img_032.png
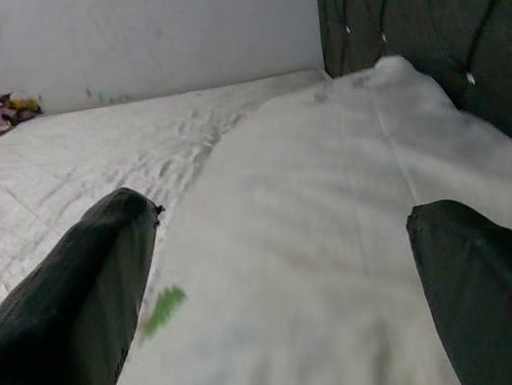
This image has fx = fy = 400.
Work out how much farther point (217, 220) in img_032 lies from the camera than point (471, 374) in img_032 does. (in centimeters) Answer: 21.6 centimeters.
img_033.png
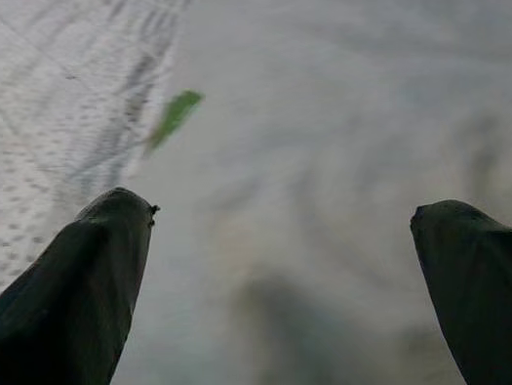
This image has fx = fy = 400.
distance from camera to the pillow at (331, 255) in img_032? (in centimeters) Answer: 21.2 centimeters.
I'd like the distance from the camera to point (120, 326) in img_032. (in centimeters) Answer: 7.7 centimeters.
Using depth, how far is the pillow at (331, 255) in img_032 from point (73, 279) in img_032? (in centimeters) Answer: 16.5 centimeters.
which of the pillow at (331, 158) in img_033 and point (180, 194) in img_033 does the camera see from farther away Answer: Point (180, 194) in img_033.
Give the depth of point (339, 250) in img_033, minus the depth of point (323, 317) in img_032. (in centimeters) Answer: -6.8 centimeters.
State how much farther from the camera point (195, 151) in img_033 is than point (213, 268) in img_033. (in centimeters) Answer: 3.3 centimeters.
